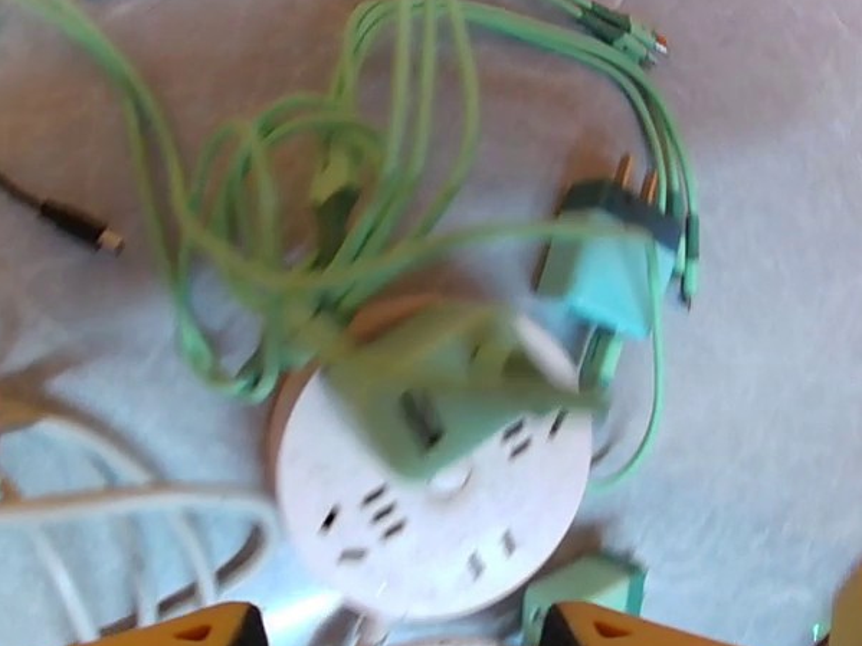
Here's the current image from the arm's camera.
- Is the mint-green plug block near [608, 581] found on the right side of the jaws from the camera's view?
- Yes
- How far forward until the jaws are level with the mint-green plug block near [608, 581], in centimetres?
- Something like 7.4 centimetres.
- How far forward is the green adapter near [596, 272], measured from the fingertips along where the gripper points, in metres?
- Roughly 0.116 metres ahead of the tips.
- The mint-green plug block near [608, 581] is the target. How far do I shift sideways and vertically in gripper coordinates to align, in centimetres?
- It's 7.8 centimetres to the right and 9.5 centimetres down in the gripper's frame.
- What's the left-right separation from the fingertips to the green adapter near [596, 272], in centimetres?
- Should be 6.4 centimetres to the right.
